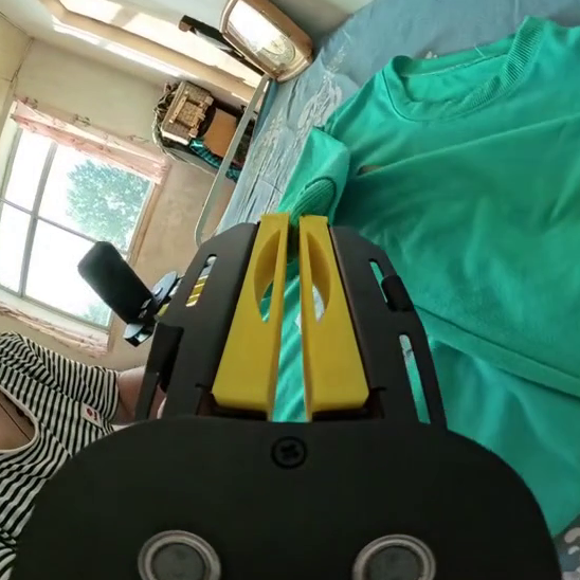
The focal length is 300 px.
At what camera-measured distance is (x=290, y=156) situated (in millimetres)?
936

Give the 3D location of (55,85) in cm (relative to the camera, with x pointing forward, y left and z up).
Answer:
(278.0, 345.6, 270.7)

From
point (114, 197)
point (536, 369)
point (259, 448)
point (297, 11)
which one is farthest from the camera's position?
point (114, 197)

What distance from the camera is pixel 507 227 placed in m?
0.254

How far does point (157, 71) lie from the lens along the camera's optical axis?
264.1cm

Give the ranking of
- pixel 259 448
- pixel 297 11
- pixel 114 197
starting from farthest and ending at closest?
pixel 114 197
pixel 297 11
pixel 259 448

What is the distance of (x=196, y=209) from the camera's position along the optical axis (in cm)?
416.2

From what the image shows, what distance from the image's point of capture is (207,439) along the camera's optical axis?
5.4 centimetres

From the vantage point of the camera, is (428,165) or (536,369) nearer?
(536,369)

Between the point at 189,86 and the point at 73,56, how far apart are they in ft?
7.531

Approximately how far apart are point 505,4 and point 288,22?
0.966m

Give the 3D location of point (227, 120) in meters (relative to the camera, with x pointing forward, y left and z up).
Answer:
(3.049, 0.755, 1.953)

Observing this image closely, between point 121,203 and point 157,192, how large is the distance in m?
0.643

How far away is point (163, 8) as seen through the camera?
1184mm

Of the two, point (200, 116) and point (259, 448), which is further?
point (200, 116)

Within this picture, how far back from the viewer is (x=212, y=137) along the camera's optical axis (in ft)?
9.993

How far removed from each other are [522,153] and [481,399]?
255mm

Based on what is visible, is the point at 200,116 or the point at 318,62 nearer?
the point at 318,62

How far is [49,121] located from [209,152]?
2.646m

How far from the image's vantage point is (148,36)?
188.7cm

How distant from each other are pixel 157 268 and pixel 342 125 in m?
4.408

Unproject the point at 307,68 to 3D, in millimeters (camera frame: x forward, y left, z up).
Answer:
(1040, -77, 939)

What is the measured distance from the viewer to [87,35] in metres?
1.850
